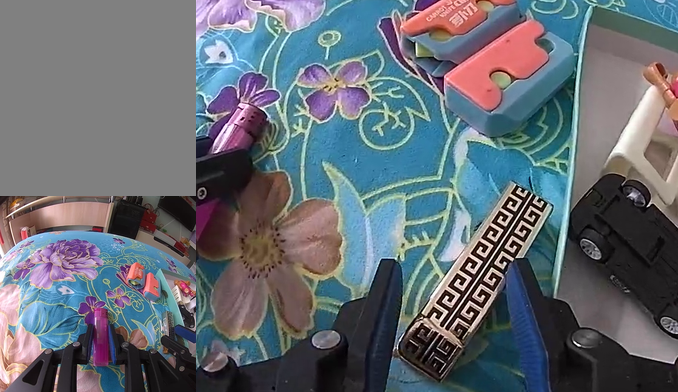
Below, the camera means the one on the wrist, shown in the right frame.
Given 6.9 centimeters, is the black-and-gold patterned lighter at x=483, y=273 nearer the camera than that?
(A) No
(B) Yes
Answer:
(A)
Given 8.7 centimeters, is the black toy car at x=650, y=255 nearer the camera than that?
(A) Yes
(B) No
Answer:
(B)
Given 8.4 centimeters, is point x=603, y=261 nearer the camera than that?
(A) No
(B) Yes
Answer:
(A)
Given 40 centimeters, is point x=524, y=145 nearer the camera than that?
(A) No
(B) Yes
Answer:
(B)
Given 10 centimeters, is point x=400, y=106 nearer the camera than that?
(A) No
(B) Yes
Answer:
(A)
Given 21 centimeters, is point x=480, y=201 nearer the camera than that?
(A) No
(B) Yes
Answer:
(B)
